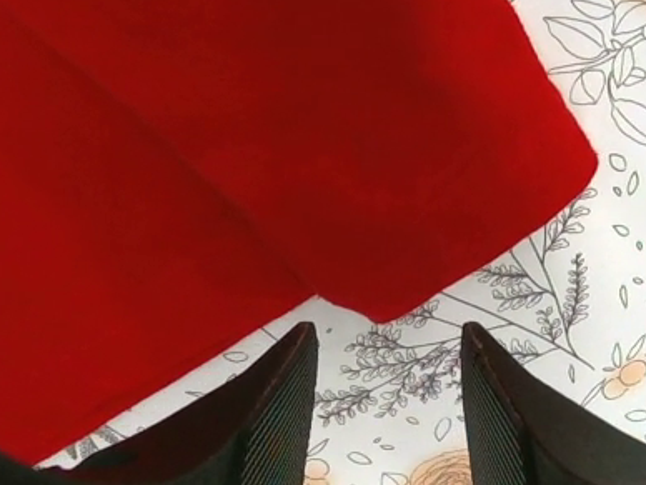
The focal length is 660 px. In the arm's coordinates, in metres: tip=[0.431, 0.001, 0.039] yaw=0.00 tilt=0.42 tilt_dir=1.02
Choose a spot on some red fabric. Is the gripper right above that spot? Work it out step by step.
Red fabric: pixel (188, 87)
Going straight down, the gripper lands at: (370, 289)
Gap right in the picture ≈ -0.036 m
Gap up in the picture ≈ 0.052 m
Picture right, in the arm's axes = (cos(yaw), sin(yaw)) = (cos(0.00), sin(0.00)) = (1.000, 0.000)
Picture up, in the arm's axes = (-sin(yaw), cos(yaw)) = (0.000, 1.000)
Move = gap right · picture right + gap up · picture up = -0.036 · (1.000, 0.000) + 0.052 · (0.000, 1.000) = (-0.036, 0.052) m
Target = tip + move = (0.431, 0.001) + (-0.036, 0.052) = (0.395, 0.053) m
Distance to move = √((-0.036)² + 0.052²) = 0.063 m
Lined up (within 0.02 m)? 0.063 ≥ 0.02, so no
